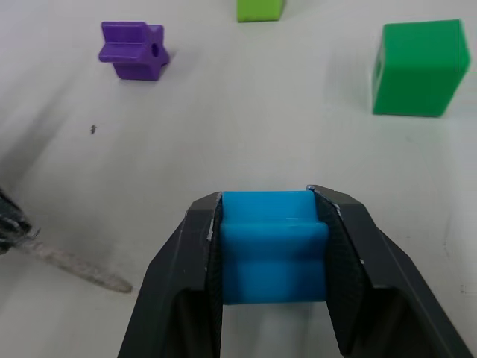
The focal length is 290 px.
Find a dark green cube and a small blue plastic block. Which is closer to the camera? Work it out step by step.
Dark green cube: pixel (417, 67), depth ~ 11.6 cm
Small blue plastic block: pixel (273, 247), depth ~ 7.7 cm
Compare the depths: 7.7 < 11.6
Closer to the camera: small blue plastic block
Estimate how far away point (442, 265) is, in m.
0.096
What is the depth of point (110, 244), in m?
0.122
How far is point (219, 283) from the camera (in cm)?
7.1
